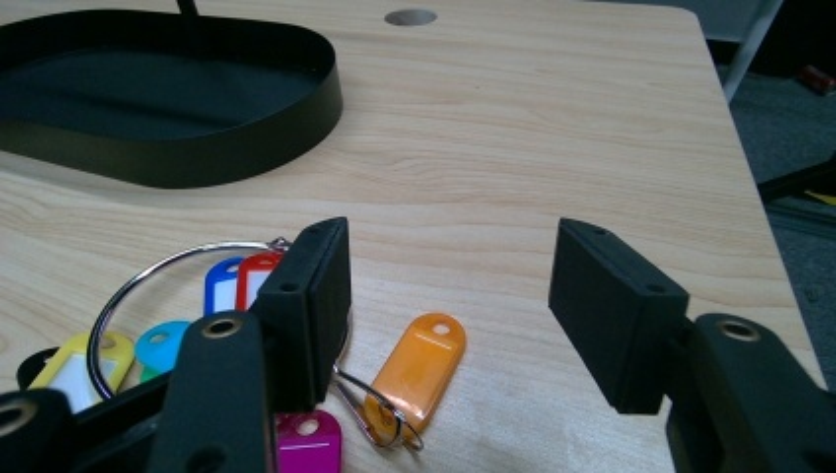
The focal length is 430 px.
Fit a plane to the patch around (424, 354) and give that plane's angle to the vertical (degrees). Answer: 88 deg.
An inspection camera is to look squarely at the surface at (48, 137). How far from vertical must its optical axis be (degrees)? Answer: 89 deg.
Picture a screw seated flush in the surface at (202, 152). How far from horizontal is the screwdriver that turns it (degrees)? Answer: 4 deg.
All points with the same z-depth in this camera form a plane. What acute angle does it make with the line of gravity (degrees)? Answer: 45 deg.
